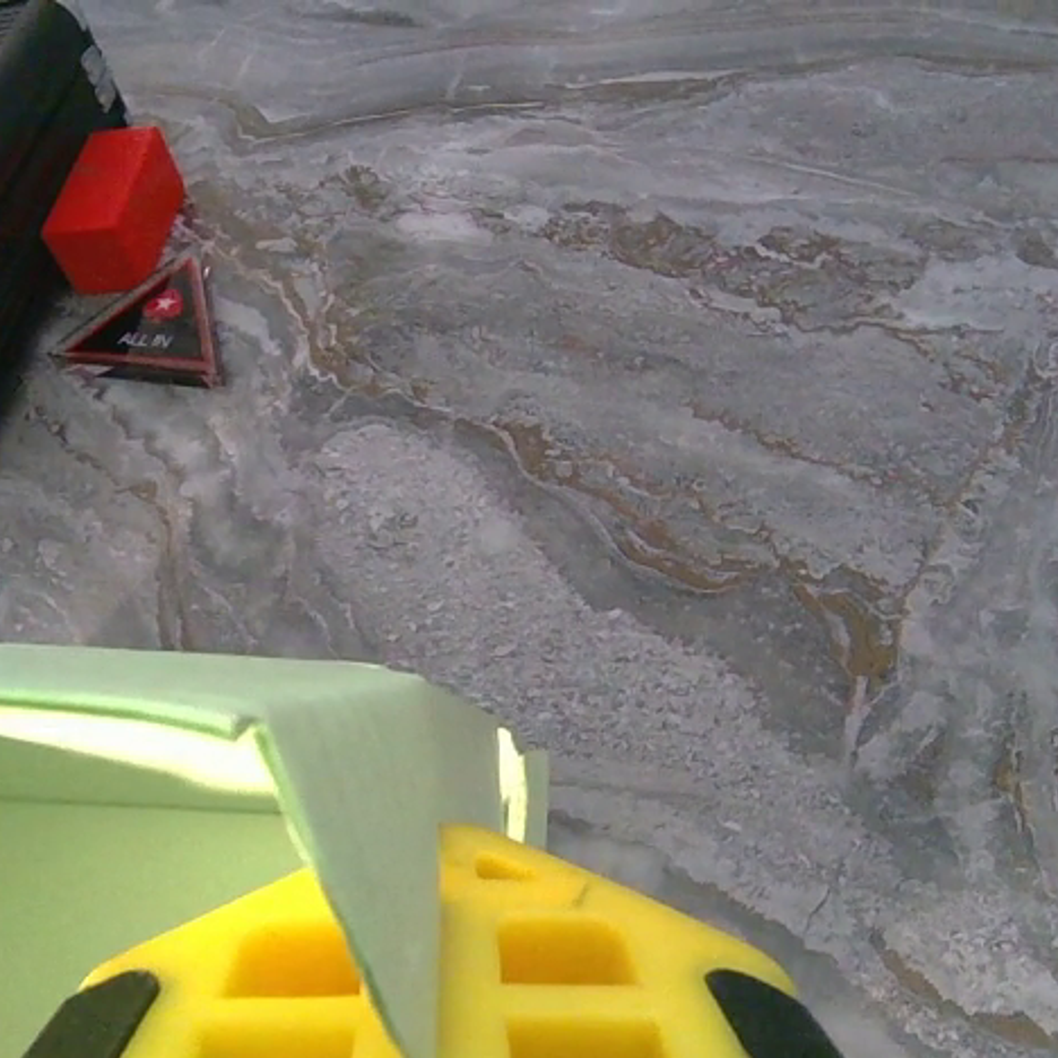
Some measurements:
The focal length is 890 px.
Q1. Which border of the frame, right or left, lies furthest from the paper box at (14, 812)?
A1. Right

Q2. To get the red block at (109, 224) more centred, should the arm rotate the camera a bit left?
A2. Yes

